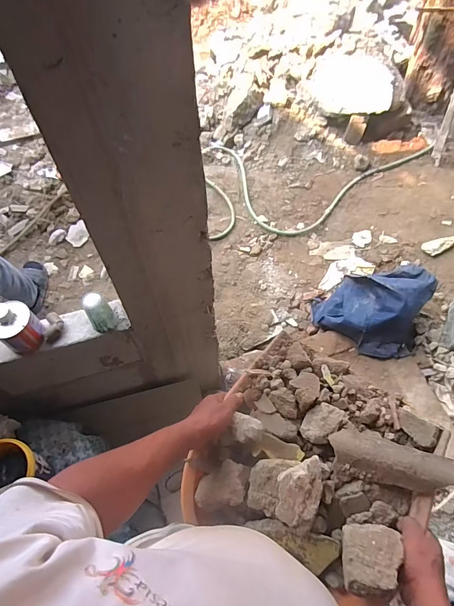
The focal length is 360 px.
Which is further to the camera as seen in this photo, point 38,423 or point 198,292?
point 38,423

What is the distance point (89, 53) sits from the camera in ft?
1.424

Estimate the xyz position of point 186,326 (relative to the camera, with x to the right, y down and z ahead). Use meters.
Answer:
(-0.116, 0.069, 1.007)

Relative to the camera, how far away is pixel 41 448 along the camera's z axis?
0.976 metres

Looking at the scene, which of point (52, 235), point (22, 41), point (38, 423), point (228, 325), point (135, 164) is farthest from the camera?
point (52, 235)

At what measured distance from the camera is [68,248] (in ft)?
6.505

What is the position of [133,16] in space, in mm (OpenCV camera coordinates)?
(-104, -312, 423)

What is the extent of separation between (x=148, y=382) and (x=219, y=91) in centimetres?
210.3

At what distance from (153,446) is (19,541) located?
284mm

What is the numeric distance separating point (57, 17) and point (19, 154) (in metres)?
2.288

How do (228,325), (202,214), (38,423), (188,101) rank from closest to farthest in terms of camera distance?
(188,101) → (202,214) → (38,423) → (228,325)

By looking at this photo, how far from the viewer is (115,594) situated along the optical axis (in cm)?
19.8

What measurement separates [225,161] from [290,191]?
0.445 meters

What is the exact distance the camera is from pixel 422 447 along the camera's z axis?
1.931 ft

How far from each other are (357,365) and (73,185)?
133.4 cm

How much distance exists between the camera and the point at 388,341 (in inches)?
60.35

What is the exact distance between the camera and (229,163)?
2268 mm

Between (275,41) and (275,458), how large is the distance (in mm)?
2635

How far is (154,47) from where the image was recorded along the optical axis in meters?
0.453

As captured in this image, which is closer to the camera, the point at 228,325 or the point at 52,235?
the point at 228,325

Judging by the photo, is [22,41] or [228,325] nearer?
[22,41]

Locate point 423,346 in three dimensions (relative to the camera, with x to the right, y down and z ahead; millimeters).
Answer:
(834, 194, 1595)

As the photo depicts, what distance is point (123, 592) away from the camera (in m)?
0.202
